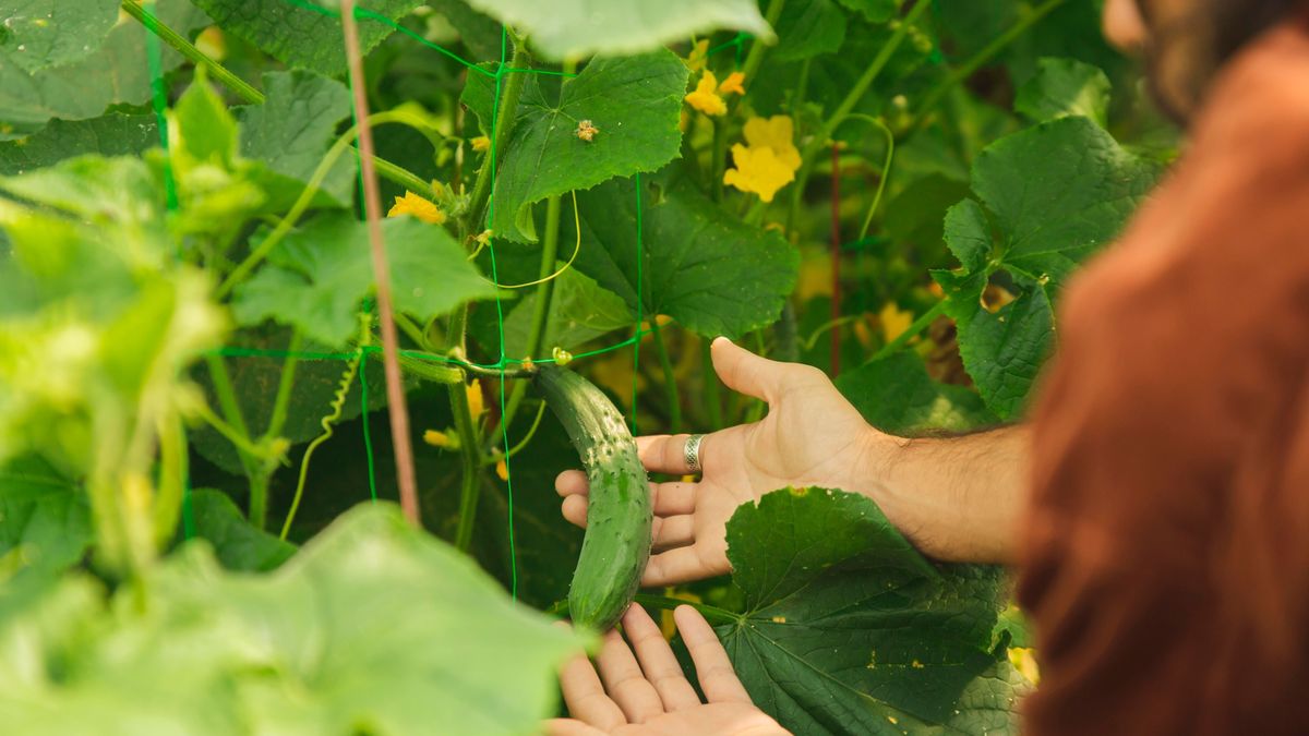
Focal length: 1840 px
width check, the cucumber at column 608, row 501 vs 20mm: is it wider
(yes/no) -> yes
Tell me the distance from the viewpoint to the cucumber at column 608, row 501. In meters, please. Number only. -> 1.124
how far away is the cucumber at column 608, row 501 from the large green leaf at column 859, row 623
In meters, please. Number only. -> 0.169
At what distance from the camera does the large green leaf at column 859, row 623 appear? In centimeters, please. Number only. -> 111.2
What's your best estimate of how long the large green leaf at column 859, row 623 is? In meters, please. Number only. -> 0.204
